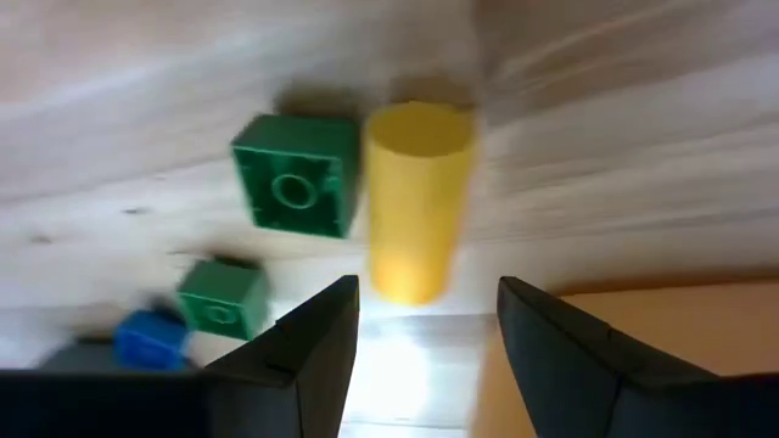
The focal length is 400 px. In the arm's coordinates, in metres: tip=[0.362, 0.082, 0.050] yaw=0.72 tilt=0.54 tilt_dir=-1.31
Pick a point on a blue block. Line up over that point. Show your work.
Blue block: pixel (150, 337)
Where the gripper would land: (439, 248)
Offset right in the image ~ -0.148 m
Offset up in the image ~ -0.105 m
Image right, in the arm's axes = (cos(yaw), sin(yaw)) = (cos(0.72), sin(0.72)) = (0.752, 0.659)
Image up, in the arm's axes = (-sin(yaw), cos(yaw)) = (-0.659, 0.752)
Move = offset right * image right + offset up * image up = -0.148 * (0.752, 0.659) + (-0.105) * (-0.659, 0.752) = (-0.042, -0.176) m
Target = tip + move = (0.362, 0.082) + (-0.042, -0.176) = (0.320, -0.094) m
Length of the move = sqrt((-0.042)**2 + (-0.176)**2) = 0.181 m
Lined up before the move (within 0.02 m)? 0.181 >= 0.02, so no
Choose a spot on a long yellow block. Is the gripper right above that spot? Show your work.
Long yellow block: pixel (414, 196)
Where the gripper would land: (439, 248)
Offset right in the image ~ -0.008 m
Offset up in the image ~ 0.019 m
Image right, in the arm's axes = (cos(yaw), sin(yaw)) = (cos(0.72), sin(0.72)) = (0.752, 0.659)
Image up, in the arm's axes = (-sin(yaw), cos(yaw)) = (-0.659, 0.752)
Move = offset right * image right + offset up * image up = -0.008 * (0.752, 0.659) + 0.019 * (-0.659, 0.752) = (-0.019, 0.009) m
Target = tip + move = (0.362, 0.082) + (-0.019, 0.009) = (0.343, 0.091) m
Length of the move = sqrt((-0.019)**2 + 0.009**2) = 0.021 m
Lined up (within 0.02 m)? 0.021 >= 0.02, so no
